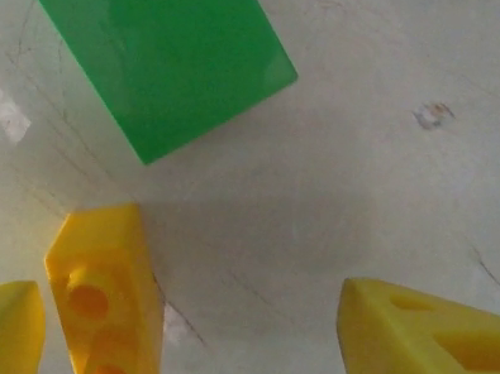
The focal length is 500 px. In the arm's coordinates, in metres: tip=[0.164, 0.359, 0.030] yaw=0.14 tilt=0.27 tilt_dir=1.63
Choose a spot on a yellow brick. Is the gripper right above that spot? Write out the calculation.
Yellow brick: at (99, 262)
Spot straight below the gripper: (187, 264)
Gap right in the image ≈ -0.016 m
Gap up in the image ≈ 0.010 m
Image right, in the arm's axes = (cos(yaw), sin(yaw)) = (cos(0.14), sin(0.14)) = (0.990, 0.140)
Image up, in the arm's axes = (-sin(yaw), cos(yaw)) = (-0.140, 0.990)
Move = gap right × image right + gap up × image up = -0.016 × (0.990, 0.140) + 0.010 × (-0.140, 0.990) = (-0.017, 0.008) m
Goal = tip + move = (0.164, 0.359) + (-0.017, 0.008) = (0.147, 0.367) m
Length of the move = √((-0.017)² + 0.008²) = 0.019 m
Lined up (within 0.02 m)? 0.019 < 0.02, so yes
